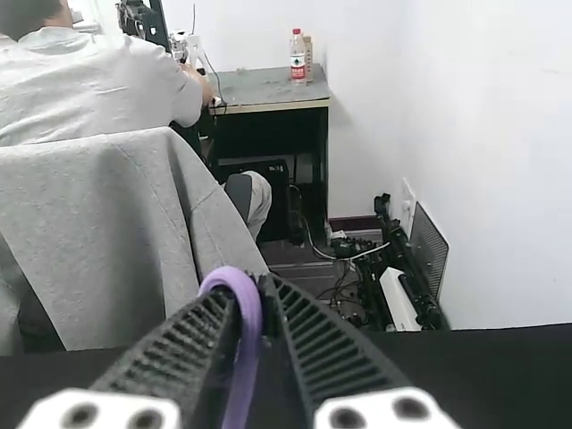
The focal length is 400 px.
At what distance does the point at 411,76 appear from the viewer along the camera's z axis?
1.42 meters

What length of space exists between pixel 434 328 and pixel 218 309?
1.20 meters

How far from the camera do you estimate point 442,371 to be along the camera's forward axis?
0.46 meters

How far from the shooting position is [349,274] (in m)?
1.70

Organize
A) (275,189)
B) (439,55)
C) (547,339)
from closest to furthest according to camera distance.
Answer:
(547,339) < (439,55) < (275,189)

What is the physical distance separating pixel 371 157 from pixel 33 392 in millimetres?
1479

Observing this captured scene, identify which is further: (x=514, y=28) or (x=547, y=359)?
(x=514, y=28)

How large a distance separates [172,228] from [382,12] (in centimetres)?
123.2

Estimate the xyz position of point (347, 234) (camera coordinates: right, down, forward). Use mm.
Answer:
(313, 113, 1877)

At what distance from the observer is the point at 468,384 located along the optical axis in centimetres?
44.5

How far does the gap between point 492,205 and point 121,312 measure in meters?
0.82

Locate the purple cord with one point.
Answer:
(250, 311)

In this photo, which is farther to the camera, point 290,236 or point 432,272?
point 290,236

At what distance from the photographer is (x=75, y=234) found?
58.1 centimetres

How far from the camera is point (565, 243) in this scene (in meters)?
0.70

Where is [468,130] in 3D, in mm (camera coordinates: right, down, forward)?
(478, -201, 1026)

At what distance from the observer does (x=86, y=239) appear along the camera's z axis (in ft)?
1.93

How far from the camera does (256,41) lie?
1660 millimetres
